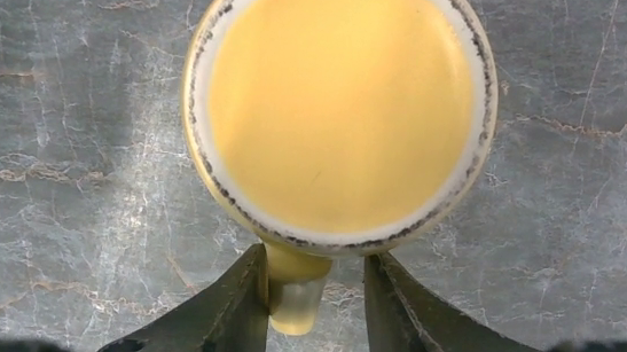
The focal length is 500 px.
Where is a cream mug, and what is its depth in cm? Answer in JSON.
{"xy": [339, 72], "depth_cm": 8.8}
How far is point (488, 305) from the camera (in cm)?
20.5
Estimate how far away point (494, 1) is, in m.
0.184
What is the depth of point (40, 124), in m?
0.190
